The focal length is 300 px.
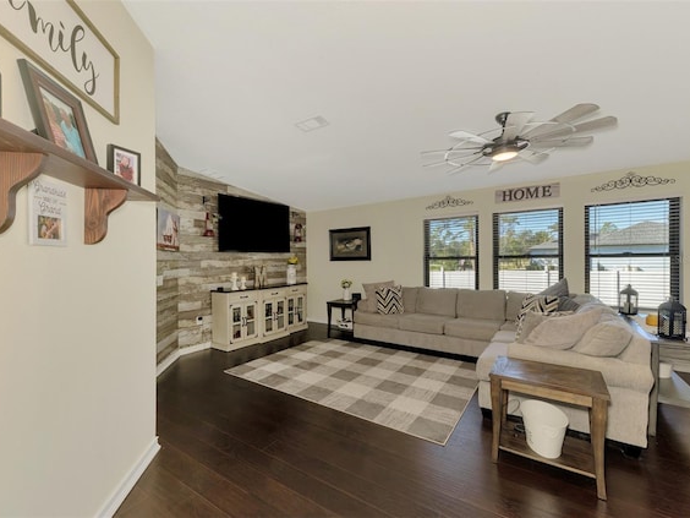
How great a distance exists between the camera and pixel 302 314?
5.86 meters

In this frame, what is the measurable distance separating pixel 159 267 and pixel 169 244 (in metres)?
0.40

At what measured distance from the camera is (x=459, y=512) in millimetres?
1636

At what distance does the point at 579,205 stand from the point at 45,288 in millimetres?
5411

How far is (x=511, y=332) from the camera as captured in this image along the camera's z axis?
374 centimetres

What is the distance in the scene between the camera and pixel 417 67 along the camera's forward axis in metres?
2.22

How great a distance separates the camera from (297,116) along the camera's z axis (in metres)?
2.89

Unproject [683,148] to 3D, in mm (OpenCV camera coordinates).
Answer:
(3602, -1182, 3479)

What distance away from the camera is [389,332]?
473 centimetres

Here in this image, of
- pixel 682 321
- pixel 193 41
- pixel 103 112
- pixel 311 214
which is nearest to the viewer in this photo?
pixel 103 112

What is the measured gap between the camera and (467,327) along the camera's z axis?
4140 millimetres

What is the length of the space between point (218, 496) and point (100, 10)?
273 cm

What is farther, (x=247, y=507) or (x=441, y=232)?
(x=441, y=232)

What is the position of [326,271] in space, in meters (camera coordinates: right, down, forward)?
(-0.44, 0.26, 6.41)

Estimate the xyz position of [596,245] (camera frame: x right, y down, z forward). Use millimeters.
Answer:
(3304, -180, 4225)

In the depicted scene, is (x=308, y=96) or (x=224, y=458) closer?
(x=224, y=458)

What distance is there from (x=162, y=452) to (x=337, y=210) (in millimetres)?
4980

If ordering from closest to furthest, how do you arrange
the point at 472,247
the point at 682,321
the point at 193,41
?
the point at 193,41, the point at 682,321, the point at 472,247

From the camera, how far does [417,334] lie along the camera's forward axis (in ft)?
14.7

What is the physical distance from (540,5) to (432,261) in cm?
393

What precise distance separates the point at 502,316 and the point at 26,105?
5.02m

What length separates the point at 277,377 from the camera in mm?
3347

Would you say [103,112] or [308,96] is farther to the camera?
[308,96]
